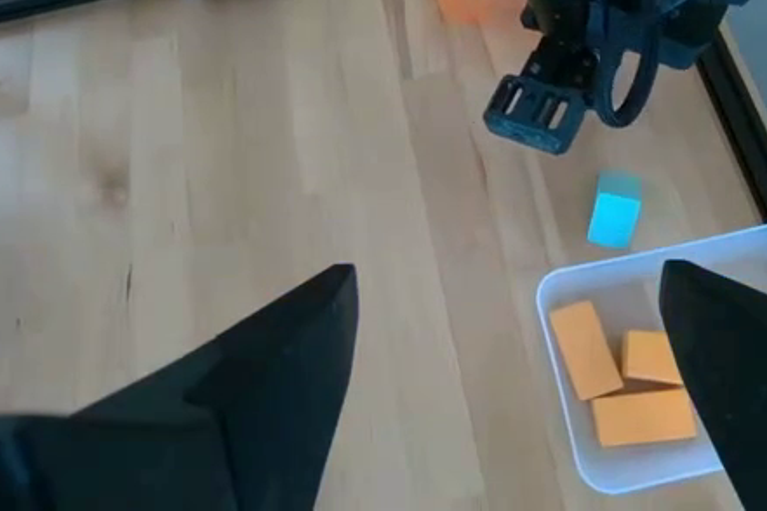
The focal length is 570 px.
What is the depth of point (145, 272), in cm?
44.2
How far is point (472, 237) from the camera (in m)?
0.433
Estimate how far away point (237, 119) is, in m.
0.480
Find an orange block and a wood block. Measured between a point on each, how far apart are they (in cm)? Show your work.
Orange block: at (574, 320), depth ≈ 39.0 cm
Wood block: at (647, 353), depth ≈ 36.9 cm
Gap across the image ≈ 4.7 cm
Depth gap = 39.0 − 36.9 = 2.1 cm
Distance = √(gap across the image² + depth gap²) = √(4.7² + 2.1²) = 5.1 cm
